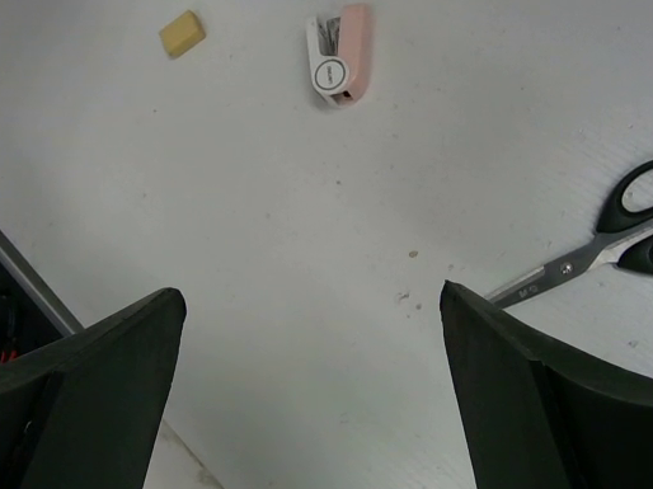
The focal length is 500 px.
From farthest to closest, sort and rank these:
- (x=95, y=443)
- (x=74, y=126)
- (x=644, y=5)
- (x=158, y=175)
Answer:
(x=74, y=126) → (x=158, y=175) → (x=644, y=5) → (x=95, y=443)

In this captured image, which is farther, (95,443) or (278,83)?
(278,83)

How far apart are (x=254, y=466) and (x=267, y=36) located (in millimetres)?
307

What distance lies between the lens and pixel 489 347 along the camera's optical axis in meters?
0.10

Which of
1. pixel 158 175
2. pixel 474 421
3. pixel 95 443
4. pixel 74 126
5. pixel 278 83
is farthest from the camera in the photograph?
pixel 74 126

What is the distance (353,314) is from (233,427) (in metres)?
0.12

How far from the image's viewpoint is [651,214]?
26.5 cm

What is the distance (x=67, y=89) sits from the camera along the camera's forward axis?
441 millimetres

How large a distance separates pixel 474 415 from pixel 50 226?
0.42 meters

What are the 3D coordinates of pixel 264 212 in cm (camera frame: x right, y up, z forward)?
(-4.4, 2.3, 35.7)

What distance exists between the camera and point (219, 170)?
375 millimetres

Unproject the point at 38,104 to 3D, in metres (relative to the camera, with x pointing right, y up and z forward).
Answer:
(-0.263, 0.128, 0.453)

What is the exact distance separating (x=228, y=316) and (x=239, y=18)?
0.746ft

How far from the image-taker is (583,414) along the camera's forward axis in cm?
6.7

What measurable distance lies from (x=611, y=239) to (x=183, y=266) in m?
0.28

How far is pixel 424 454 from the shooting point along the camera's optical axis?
11.85 inches

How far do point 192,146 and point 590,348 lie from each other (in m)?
0.30

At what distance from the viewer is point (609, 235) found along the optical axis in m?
0.27

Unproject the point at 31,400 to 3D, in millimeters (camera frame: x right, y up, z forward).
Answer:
(-45, -24, 76)

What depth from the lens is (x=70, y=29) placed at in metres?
0.45

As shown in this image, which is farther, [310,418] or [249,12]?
[249,12]

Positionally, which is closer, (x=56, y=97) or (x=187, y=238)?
(x=187, y=238)

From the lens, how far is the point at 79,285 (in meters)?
0.41
